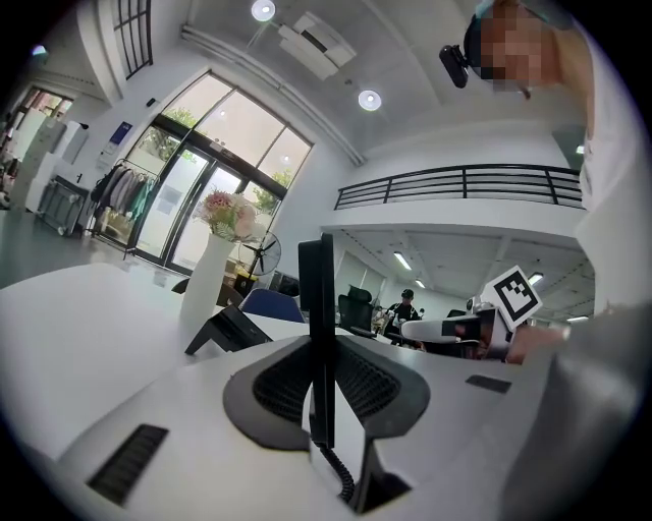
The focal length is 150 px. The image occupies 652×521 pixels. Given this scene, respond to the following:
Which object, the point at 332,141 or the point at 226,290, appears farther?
the point at 332,141

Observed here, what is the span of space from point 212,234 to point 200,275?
0.362 feet

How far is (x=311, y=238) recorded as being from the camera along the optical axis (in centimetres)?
396.4

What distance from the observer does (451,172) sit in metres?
2.196

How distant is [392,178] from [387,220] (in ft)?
4.060

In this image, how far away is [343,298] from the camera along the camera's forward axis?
156.7cm

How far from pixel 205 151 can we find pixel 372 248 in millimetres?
5199

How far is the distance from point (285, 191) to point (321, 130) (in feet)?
7.187

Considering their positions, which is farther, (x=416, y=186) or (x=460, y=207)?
(x=416, y=186)

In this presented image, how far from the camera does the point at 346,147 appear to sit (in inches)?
150.74

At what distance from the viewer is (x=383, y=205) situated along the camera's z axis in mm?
2847

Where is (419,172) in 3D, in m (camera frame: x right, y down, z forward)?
(2.026, -1.859, 2.664)

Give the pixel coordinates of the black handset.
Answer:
(316, 295)

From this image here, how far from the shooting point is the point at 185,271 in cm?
251.8

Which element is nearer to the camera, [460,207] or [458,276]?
[460,207]

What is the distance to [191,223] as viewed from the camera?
2483 mm

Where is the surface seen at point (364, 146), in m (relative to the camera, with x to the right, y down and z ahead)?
(1.290, -3.584, 4.060)

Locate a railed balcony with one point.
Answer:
[459,182]

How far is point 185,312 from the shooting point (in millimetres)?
308
